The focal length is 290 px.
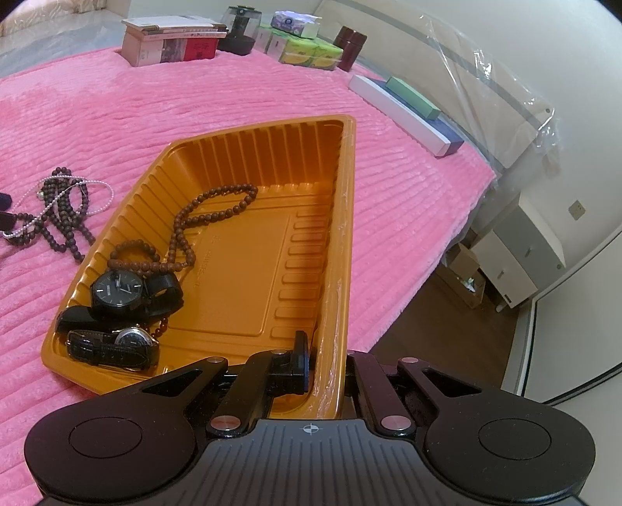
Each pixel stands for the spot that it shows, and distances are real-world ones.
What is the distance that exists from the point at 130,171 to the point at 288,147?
7.53 inches

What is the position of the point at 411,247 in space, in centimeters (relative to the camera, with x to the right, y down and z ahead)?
(14.2, -3.2, 40.0)

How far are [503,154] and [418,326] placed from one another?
96.6 cm

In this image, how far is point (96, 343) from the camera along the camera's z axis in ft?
0.51

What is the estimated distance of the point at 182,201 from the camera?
28.1 centimetres

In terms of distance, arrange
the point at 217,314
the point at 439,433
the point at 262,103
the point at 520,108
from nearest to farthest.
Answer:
1. the point at 439,433
2. the point at 217,314
3. the point at 262,103
4. the point at 520,108

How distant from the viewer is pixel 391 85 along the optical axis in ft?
2.53

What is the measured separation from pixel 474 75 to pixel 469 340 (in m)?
1.29

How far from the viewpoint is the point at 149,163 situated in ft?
0.98

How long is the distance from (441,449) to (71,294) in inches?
9.15

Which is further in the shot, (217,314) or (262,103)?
(262,103)

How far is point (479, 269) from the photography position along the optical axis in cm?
131.4

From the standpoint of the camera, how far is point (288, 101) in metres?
0.53

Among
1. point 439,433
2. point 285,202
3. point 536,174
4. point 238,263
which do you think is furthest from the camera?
point 536,174

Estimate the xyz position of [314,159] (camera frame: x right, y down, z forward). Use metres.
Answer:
(0.003, -0.106, 0.267)

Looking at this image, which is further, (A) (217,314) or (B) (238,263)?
(B) (238,263)

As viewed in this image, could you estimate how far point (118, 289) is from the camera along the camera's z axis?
0.18 metres

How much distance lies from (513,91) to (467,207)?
105.4 centimetres

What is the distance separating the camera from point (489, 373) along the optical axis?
105.6cm

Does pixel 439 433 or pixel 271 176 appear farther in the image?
pixel 271 176

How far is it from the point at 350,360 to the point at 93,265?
0.671 ft

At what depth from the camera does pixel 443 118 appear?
3.993ft

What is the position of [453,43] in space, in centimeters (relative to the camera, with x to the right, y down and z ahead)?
(73.5, -117.1, 103.4)
